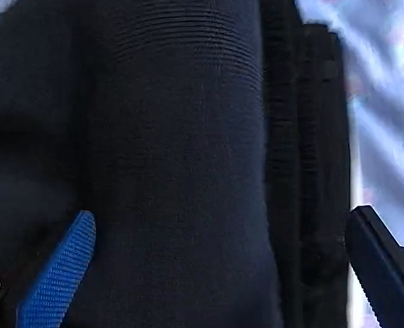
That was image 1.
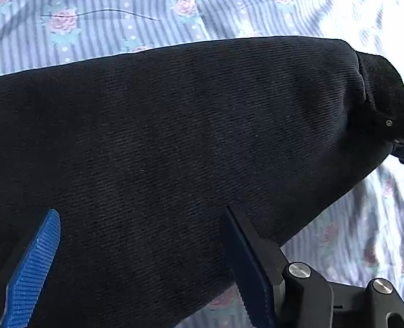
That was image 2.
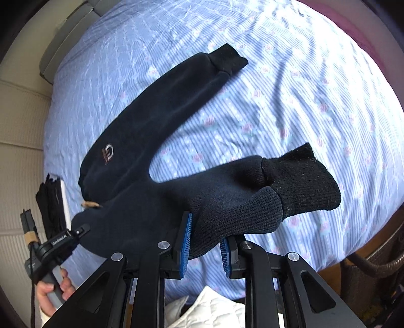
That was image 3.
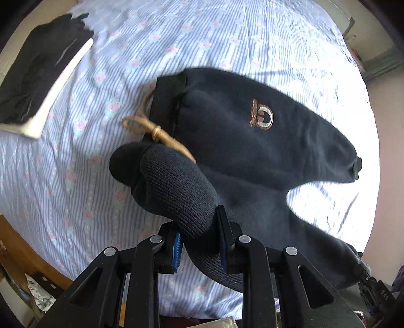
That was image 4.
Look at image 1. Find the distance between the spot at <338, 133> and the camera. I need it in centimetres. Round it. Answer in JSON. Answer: {"answer_cm": 19}
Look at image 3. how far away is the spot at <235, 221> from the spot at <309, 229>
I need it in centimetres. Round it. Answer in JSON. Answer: {"answer_cm": 21}
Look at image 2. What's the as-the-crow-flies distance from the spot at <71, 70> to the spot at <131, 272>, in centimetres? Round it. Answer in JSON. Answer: {"answer_cm": 10}
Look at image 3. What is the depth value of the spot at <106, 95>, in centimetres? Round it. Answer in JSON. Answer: {"answer_cm": 37}
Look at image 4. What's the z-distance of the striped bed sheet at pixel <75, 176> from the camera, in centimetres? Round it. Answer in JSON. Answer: {"answer_cm": 19}
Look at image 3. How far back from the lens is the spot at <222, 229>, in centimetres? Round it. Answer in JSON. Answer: {"answer_cm": 9}
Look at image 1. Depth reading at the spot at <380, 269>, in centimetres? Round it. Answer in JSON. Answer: {"answer_cm": 9}
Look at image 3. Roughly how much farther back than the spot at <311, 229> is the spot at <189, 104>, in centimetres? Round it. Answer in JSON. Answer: {"answer_cm": 7}
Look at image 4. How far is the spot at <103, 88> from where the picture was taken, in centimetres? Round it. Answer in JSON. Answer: {"answer_cm": 19}
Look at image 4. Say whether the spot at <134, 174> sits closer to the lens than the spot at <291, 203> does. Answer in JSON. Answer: {"answer": true}
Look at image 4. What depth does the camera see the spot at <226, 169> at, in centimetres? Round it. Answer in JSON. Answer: {"answer_cm": 19}
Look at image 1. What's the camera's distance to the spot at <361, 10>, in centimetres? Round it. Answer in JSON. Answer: {"answer_cm": 27}
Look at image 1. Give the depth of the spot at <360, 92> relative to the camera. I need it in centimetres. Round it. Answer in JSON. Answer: {"answer_cm": 26}
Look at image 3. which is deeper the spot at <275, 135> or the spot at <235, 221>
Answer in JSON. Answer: {"answer": "spot at <275, 135>"}
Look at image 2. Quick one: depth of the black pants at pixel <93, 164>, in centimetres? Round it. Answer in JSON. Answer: {"answer_cm": 13}
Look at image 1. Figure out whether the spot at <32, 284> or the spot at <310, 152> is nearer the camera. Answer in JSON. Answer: {"answer": "spot at <32, 284>"}
